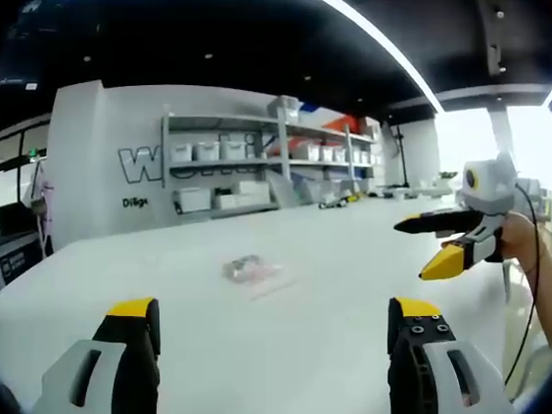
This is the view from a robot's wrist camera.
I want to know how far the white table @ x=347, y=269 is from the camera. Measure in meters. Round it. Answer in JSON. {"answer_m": 0.3}
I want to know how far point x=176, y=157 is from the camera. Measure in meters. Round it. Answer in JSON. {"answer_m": 2.2}
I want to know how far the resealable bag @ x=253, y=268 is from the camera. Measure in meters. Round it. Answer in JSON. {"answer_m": 0.3}
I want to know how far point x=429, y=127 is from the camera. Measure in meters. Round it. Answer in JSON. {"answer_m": 3.8}
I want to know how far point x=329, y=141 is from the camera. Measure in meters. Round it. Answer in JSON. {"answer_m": 4.0}
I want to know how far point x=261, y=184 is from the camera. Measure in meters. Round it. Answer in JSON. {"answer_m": 2.8}
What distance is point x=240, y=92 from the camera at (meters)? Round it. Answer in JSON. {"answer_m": 3.2}
